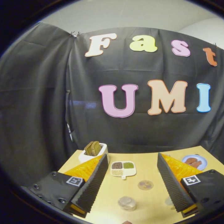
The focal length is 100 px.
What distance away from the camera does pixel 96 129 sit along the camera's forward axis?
33.20 inches

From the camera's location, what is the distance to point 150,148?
78.5 cm

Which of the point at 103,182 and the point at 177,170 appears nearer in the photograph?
the point at 177,170

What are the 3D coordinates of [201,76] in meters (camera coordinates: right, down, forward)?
(0.786, -0.393, 0.605)

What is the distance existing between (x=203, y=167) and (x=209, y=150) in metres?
0.537

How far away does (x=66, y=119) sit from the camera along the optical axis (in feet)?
2.752

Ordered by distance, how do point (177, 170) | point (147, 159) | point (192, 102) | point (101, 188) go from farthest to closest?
point (192, 102), point (147, 159), point (101, 188), point (177, 170)

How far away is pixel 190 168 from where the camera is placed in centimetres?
6.7

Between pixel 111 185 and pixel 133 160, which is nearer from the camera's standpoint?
pixel 111 185

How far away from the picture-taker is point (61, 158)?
0.750 meters

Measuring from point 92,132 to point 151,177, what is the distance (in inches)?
23.96

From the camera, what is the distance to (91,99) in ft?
2.670

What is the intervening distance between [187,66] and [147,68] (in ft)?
1.213

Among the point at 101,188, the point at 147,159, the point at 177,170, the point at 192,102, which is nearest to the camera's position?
the point at 177,170

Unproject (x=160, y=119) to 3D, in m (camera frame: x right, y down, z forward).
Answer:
(0.380, 0.068, 0.734)

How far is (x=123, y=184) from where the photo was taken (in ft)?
1.308

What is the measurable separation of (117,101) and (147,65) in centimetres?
40.2

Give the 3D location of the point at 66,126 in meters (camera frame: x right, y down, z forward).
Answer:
(-0.415, 0.139, 0.846)

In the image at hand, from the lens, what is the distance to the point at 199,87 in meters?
0.634

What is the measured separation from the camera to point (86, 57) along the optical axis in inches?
30.32

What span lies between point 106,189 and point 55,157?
573 millimetres

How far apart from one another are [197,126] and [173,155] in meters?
0.410
